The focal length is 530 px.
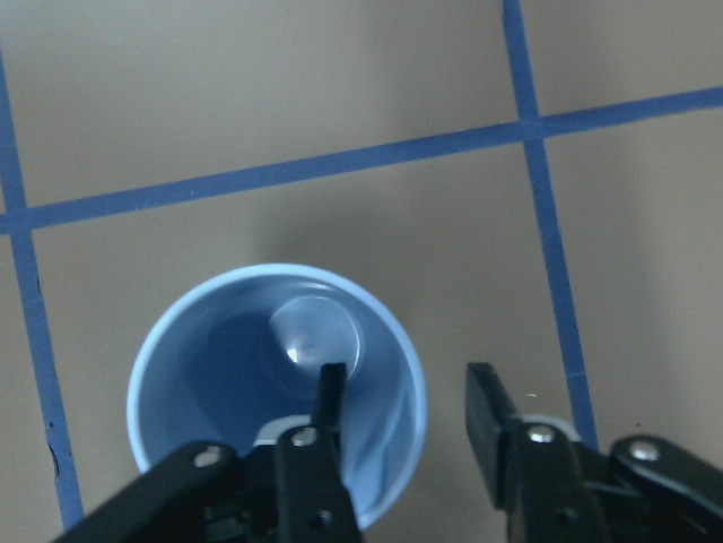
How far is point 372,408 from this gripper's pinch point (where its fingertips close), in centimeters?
3.6

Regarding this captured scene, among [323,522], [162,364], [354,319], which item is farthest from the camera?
[354,319]

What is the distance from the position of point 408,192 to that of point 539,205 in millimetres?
61

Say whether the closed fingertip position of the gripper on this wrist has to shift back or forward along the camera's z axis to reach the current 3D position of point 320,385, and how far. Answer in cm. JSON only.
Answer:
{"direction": "back", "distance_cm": 2.3}

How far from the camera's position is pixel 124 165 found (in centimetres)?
23.9

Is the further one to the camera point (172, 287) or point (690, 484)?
point (172, 287)

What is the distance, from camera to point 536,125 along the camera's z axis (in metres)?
0.246

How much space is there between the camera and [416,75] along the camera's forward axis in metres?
0.244

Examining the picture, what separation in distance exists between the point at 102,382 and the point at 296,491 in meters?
0.183

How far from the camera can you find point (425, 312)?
24.4 centimetres

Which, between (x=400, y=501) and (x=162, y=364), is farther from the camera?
(x=400, y=501)

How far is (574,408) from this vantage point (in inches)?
9.73

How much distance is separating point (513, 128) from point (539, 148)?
0.015 m

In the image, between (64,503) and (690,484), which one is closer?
(690,484)

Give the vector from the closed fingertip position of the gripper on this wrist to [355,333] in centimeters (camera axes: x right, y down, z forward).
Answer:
(-1.8, -1.0, 7.5)

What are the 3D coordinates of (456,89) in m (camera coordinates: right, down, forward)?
(0.040, -0.083, 0.244)

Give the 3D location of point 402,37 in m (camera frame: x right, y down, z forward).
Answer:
(0.015, -0.107, 0.243)

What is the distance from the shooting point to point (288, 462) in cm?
10.1

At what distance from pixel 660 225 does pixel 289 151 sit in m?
0.177

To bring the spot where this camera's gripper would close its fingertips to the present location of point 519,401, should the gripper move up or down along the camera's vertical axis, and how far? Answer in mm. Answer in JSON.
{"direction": "down", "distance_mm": 22}

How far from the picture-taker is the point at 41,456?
0.779 ft

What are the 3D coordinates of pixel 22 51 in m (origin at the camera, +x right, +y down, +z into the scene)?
(-0.157, -0.098, 0.237)

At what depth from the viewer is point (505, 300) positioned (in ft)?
0.806

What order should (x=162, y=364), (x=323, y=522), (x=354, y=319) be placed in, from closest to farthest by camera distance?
(x=323, y=522), (x=162, y=364), (x=354, y=319)

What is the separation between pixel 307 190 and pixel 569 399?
6.13 inches

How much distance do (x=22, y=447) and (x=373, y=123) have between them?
8.51 inches

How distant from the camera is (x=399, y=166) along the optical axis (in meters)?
0.243
